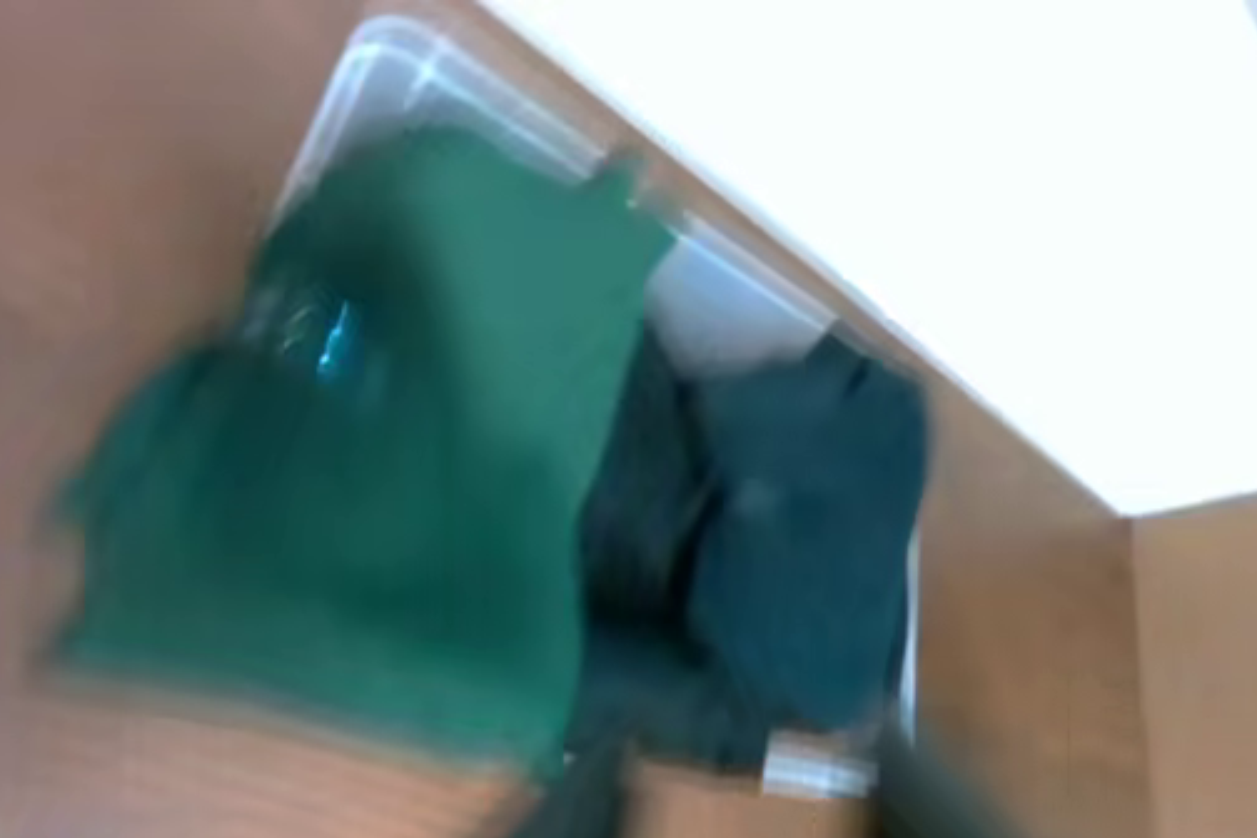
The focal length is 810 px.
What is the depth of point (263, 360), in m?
0.270
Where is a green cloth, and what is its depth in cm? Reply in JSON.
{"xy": [332, 485], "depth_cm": 26.6}
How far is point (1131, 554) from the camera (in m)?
1.079
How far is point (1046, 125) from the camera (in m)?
0.628
